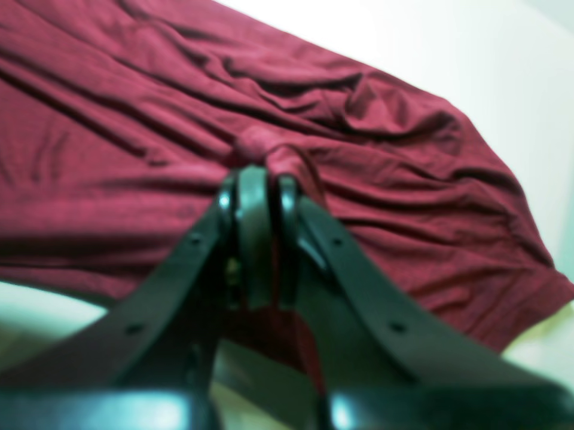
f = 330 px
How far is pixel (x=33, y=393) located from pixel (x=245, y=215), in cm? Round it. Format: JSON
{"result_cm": 6}
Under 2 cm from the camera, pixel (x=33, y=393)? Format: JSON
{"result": false}
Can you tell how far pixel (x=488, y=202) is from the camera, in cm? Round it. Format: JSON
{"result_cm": 28}
